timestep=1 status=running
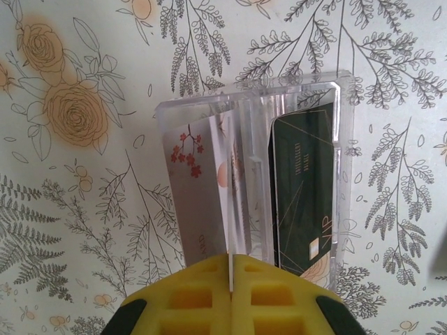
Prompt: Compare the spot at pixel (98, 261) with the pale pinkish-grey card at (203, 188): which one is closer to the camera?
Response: The pale pinkish-grey card at (203, 188)

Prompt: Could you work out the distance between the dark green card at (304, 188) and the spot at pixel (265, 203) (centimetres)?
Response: 2.2 cm

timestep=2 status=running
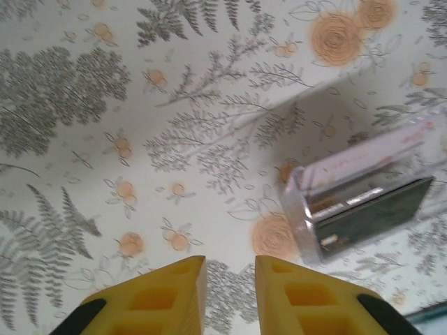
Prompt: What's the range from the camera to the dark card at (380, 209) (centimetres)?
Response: 18.2 cm

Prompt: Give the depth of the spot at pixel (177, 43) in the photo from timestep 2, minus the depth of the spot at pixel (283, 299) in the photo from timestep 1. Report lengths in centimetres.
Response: 15.3 cm

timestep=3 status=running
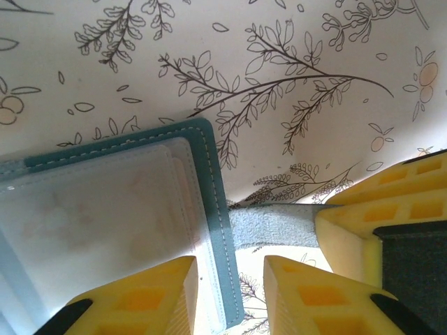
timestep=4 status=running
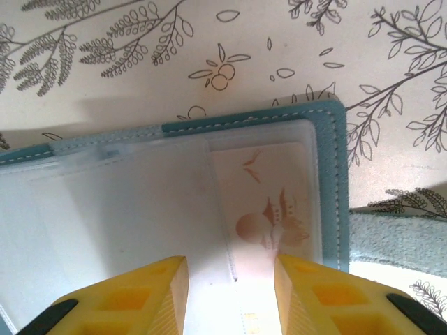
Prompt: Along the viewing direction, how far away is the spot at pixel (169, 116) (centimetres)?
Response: 9.2 cm

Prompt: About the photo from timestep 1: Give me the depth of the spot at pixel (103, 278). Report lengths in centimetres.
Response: 21.6 cm

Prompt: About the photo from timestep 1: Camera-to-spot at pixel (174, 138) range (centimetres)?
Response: 10.0 cm

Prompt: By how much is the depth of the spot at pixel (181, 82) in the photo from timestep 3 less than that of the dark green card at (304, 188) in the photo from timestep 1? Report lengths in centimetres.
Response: 3.7 cm

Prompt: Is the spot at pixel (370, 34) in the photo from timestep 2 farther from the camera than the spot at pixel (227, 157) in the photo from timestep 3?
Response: Yes

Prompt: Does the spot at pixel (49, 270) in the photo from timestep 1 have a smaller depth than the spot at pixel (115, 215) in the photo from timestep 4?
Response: No

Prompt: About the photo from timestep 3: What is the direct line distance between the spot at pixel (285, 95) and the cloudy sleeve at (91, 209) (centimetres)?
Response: 8.3 cm

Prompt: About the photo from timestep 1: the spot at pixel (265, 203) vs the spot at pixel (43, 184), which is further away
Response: The spot at pixel (43, 184)

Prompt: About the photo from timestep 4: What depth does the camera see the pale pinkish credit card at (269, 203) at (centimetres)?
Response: 9.4 cm

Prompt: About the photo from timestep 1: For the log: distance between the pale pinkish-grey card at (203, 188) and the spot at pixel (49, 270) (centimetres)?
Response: 19.3 cm

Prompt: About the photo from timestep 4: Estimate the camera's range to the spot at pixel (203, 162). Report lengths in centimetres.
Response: 9.1 cm

